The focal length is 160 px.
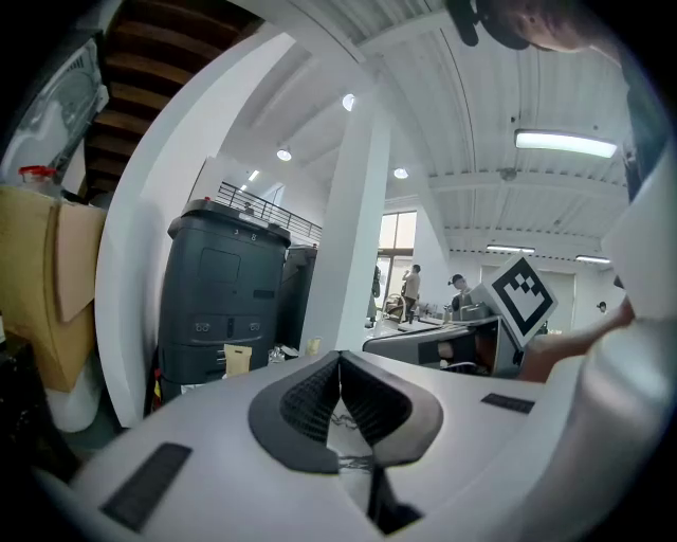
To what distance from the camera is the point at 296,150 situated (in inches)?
170.93

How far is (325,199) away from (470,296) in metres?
6.94

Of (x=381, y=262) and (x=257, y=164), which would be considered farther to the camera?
(x=381, y=262)

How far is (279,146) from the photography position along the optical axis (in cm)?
418.2

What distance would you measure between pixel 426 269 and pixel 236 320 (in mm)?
5674

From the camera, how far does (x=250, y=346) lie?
655 mm

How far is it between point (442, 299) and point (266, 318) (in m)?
5.45

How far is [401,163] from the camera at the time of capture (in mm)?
1606

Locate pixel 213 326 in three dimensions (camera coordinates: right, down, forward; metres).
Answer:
(-0.499, 0.219, 0.528)

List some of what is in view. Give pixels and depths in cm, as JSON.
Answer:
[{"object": "dark grey cabinet", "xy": [222, 307], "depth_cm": 55.9}]

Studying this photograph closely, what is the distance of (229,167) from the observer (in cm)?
392.8

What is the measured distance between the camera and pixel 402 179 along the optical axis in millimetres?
4729

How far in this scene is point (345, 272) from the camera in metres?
0.68

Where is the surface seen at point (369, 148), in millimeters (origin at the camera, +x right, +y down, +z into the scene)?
(167, -644, 703)

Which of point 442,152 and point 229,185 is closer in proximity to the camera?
point 442,152

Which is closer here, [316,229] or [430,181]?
[430,181]

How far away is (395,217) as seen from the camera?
20.158 feet

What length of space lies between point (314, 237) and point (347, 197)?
5.84 meters
